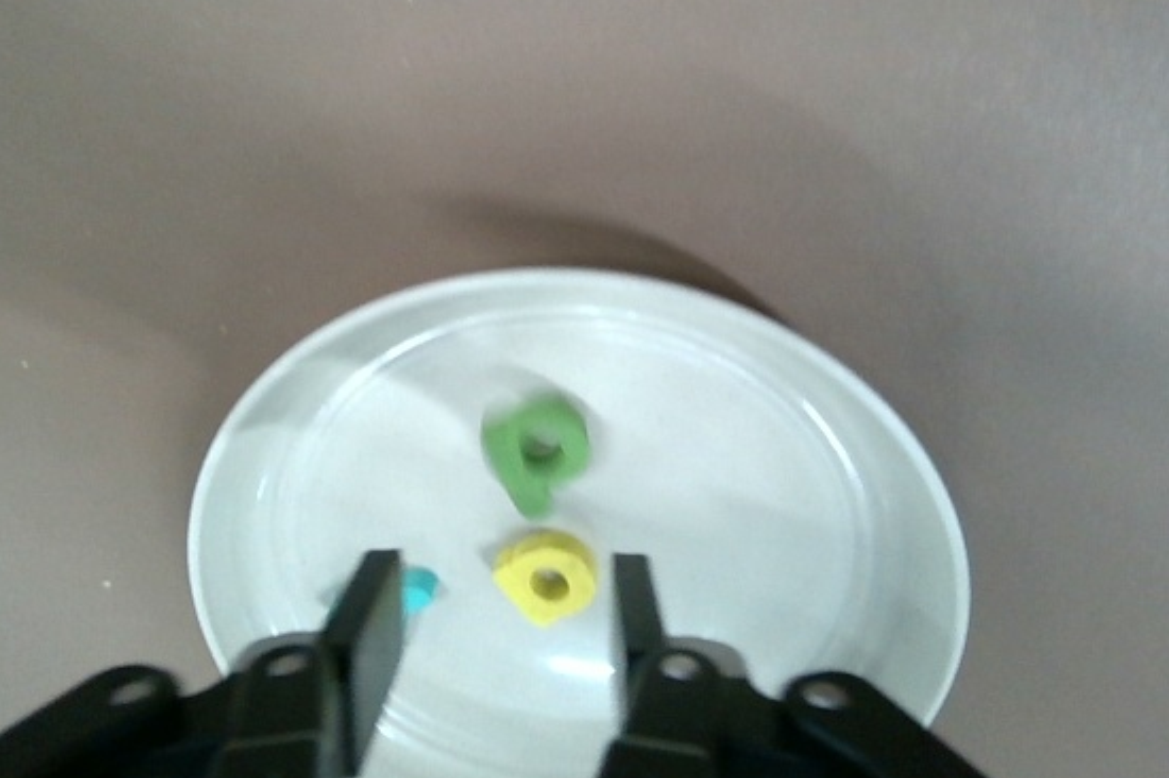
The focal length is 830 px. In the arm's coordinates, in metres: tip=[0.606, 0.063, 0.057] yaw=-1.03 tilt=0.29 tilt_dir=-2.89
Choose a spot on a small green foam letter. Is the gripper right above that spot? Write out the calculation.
Small green foam letter: at (534, 447)
Going straight down, the gripper lands at: (537, 457)
Gap right in the image: about -0.001 m
Gap up in the image: about 0.002 m
Image right, in the arm's axes = (cos(yaw), sin(yaw)) = (cos(-1.03), sin(-1.03)) = (0.515, -0.857)
Image up, in the arm's axes = (-sin(yaw), cos(yaw)) = (0.857, 0.515)
Move = gap right * image right + gap up * image up = -0.001 * (0.515, -0.857) + 0.002 * (0.857, 0.515) = (0.001, 0.002) m
Goal = tip + move = (0.606, 0.063) + (0.001, 0.002) = (0.607, 0.065) m
Length of the move = sqrt(0.001^2 + 0.002^2) = 0.002 m
Lined up (within 0.02 m)? 0.002 < 0.02, so yes
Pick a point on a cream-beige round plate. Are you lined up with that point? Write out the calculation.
Cream-beige round plate: at (817, 430)
Going straight down, the gripper lands at: (537, 457)
Gap right in the image: about 0.069 m
Gap up in the image: about 0.014 m
Image right, in the arm's axes = (cos(yaw), sin(yaw)) = (cos(-1.03), sin(-1.03)) = (0.515, -0.857)
Image up, in the arm's axes = (-sin(yaw), cos(yaw)) = (0.857, 0.515)
Move = gap right * image right + gap up * image up = 0.069 * (0.515, -0.857) + 0.014 * (0.857, 0.515) = (0.048, -0.052) m
Goal = tip + move = (0.606, 0.063) + (0.048, -0.052) = (0.654, 0.011) m
Length of the move = sqrt(0.048^2 + (-0.052)^2) = 0.071 m
Lined up (within 0.02 m)? 0.071 >= 0.02, so no
